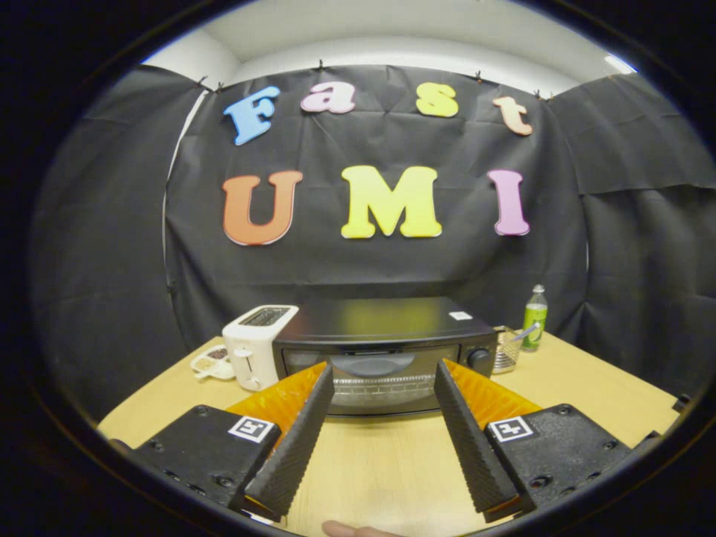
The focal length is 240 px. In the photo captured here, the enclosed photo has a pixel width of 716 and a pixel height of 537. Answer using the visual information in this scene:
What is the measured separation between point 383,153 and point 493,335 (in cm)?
77.7

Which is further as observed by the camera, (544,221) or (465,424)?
(544,221)

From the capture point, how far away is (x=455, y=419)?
8.4 centimetres

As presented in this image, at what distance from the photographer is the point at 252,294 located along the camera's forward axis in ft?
2.478

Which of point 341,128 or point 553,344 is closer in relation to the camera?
point 553,344

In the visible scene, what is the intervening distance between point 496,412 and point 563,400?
0.420m

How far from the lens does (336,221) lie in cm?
76.9

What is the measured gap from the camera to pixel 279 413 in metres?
0.085

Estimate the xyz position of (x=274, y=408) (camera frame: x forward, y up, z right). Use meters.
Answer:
(0.090, -0.075, -0.042)

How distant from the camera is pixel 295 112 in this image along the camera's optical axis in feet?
2.504

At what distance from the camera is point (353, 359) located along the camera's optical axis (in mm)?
288

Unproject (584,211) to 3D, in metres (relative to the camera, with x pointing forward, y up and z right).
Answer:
(0.661, 0.304, 0.979)

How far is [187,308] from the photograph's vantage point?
0.747 m

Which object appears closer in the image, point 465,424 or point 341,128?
point 465,424

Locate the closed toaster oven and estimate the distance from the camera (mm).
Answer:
[381,353], 293 mm

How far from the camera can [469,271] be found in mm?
744

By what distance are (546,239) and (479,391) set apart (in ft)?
3.063

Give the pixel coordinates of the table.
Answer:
(597, 387)

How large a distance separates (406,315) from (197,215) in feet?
2.771
